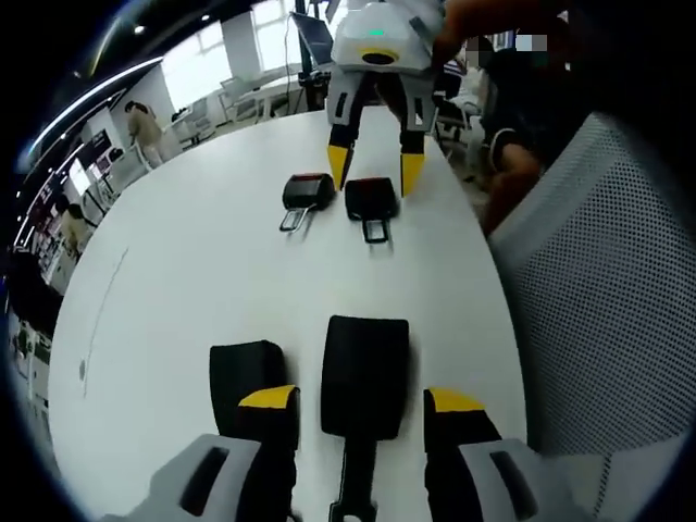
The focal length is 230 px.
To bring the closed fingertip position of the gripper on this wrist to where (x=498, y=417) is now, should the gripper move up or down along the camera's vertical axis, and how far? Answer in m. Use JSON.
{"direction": "down", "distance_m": 0.043}

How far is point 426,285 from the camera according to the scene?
18.2cm

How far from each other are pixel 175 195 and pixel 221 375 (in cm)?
39.9

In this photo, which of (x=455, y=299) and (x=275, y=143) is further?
(x=275, y=143)

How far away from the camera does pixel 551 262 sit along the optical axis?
0.472 feet

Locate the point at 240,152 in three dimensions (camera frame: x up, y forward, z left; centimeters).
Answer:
(24.9, 37.4, 23.5)

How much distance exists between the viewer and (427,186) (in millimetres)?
251

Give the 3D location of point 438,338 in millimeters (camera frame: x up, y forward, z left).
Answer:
(-46, 158, -60)

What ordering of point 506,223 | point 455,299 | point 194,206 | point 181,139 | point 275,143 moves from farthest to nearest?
point 181,139 > point 275,143 > point 194,206 > point 506,223 > point 455,299

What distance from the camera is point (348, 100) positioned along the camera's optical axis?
0.558ft

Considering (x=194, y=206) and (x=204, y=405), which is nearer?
(x=204, y=405)

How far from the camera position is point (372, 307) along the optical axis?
17.6cm

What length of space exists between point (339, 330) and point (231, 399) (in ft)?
0.284

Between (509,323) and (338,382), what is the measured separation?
14.1 cm

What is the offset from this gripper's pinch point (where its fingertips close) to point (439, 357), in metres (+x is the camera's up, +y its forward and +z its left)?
(0.000, 0.035, -0.056)

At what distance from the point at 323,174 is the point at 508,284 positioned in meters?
0.229

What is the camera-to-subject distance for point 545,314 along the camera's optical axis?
0.486 ft

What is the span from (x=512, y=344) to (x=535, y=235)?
98 mm

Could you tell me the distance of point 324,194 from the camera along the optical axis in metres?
0.239

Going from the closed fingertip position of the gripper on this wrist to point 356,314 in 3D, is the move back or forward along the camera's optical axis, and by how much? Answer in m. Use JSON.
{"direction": "forward", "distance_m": 0.058}

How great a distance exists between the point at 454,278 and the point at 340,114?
0.186m

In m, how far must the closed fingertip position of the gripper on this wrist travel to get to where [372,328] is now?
0.033

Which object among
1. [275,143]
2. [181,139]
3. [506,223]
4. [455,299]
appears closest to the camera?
[455,299]

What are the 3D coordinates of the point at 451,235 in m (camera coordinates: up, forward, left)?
(0.039, 0.208, -0.092)

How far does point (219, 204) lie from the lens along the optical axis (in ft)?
0.899

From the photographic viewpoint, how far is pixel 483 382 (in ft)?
0.446

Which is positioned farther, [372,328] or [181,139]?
[181,139]
